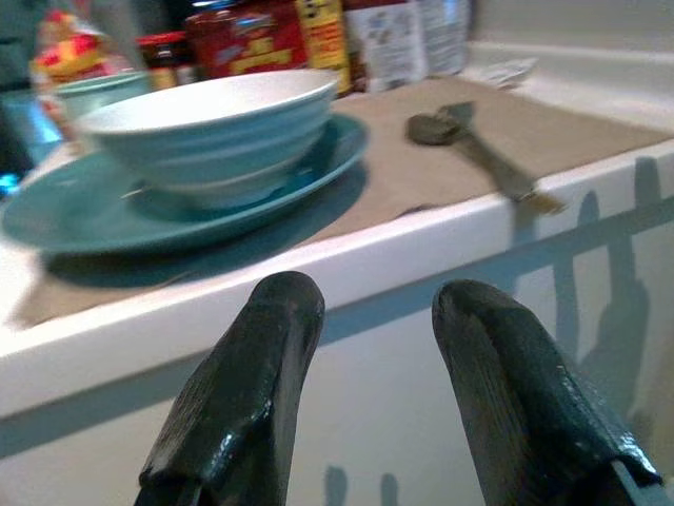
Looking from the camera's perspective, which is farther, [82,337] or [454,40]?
[454,40]

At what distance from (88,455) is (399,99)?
1.387ft

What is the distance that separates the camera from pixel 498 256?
0.28 metres

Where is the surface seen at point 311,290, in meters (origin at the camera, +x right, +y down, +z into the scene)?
(-0.007, 0.008, 0.095)

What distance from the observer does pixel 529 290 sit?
30.4 centimetres

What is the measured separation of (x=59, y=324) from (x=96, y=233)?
74 mm

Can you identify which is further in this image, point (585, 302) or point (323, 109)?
point (585, 302)

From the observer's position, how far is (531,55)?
0.47 m

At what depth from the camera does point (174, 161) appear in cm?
21.1

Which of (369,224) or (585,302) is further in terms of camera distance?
(585,302)

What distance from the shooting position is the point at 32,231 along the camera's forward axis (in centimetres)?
23.5

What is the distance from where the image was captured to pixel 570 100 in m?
0.39

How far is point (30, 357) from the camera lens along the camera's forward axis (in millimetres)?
188

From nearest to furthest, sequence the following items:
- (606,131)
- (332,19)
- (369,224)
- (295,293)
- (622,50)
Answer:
(295,293) < (369,224) < (606,131) < (622,50) < (332,19)

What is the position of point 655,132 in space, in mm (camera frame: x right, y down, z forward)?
(218, -83, 299)

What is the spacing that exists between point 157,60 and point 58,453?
443mm

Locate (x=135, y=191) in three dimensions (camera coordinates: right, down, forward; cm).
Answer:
(-14.9, -4.4, 30.9)

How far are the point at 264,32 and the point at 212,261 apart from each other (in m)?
0.36

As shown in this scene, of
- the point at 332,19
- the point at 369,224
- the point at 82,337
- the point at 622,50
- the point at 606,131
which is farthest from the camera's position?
the point at 332,19

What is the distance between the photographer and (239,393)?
61 mm

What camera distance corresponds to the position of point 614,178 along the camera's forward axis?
264mm

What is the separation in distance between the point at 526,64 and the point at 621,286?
0.876 ft

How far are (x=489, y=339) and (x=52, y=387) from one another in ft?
0.68
